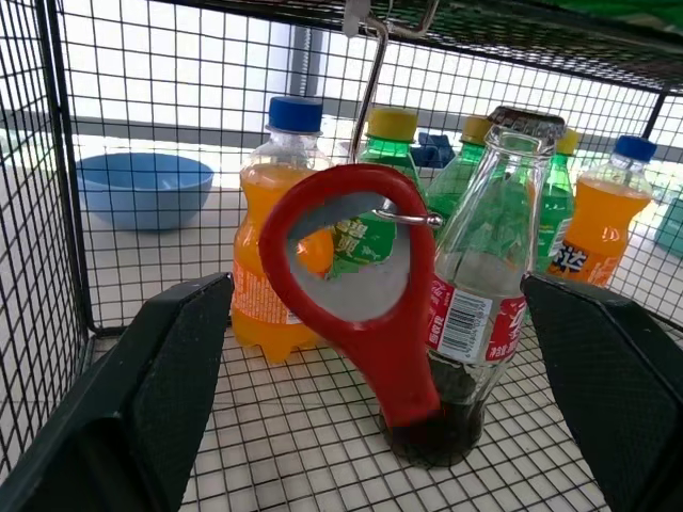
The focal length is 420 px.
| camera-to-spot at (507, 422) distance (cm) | 26 |
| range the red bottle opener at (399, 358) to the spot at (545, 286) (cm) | 6 |
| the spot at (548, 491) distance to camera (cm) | 22 |
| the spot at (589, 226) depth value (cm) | 34 |
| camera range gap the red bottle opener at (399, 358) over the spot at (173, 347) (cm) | 7 |
